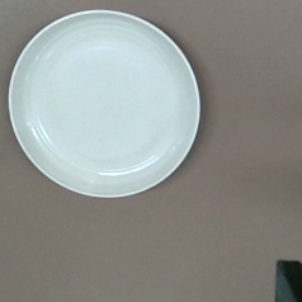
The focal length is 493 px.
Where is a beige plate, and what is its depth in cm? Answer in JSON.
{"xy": [104, 104], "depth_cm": 52.6}
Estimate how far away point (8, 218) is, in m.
0.569
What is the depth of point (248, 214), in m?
0.547
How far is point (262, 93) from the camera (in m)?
0.516
